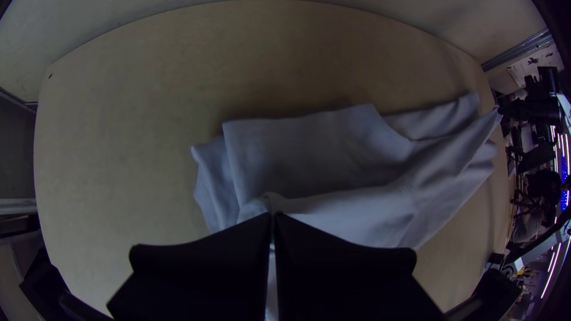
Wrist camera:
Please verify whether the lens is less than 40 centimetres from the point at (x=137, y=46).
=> Yep.
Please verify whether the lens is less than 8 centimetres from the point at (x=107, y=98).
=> Nope.
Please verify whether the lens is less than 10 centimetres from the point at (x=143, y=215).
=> Nope.
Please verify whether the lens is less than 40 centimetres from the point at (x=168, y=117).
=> Yep.
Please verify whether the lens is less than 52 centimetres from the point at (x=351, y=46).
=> Yep.
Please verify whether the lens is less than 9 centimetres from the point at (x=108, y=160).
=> Nope.
